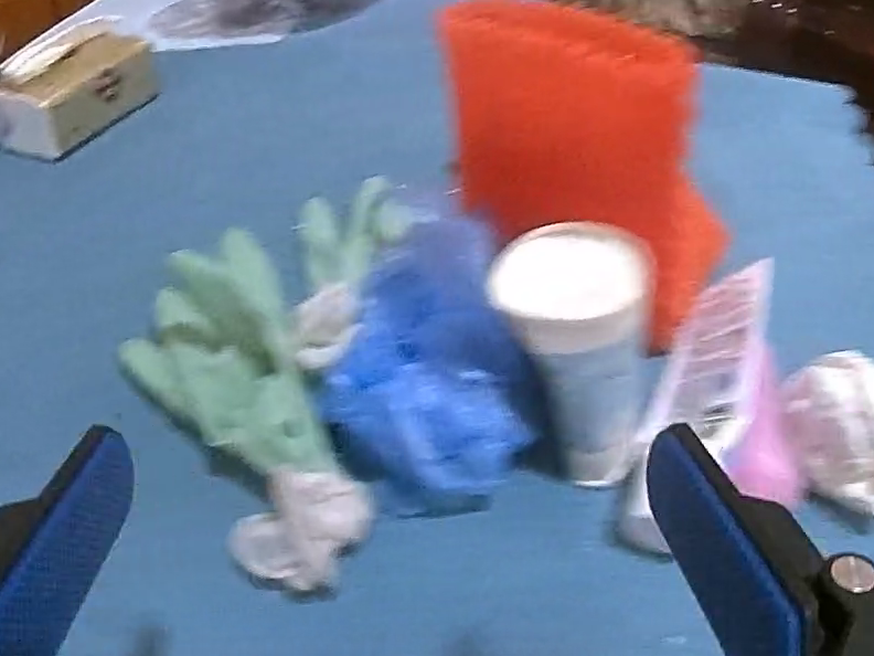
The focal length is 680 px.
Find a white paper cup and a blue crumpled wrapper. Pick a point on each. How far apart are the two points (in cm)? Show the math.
White paper cup: pixel (581, 336), depth ≈ 20.0 cm
Blue crumpled wrapper: pixel (424, 380), depth ≈ 23.0 cm
Gap in the image plane ≈ 5.0 cm
Depth gap = 23.0 − 20.0 = 3.0 cm
Distance = √(gap in the image plane² + depth gap²) = √(5.0² + 3.0²) = 5.8 cm
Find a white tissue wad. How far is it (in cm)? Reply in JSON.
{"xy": [857, 429], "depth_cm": 18.9}
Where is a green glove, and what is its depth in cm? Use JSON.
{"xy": [231, 348], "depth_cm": 25.5}
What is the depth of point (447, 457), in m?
0.217
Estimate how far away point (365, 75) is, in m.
0.536
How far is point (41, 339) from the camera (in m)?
0.309
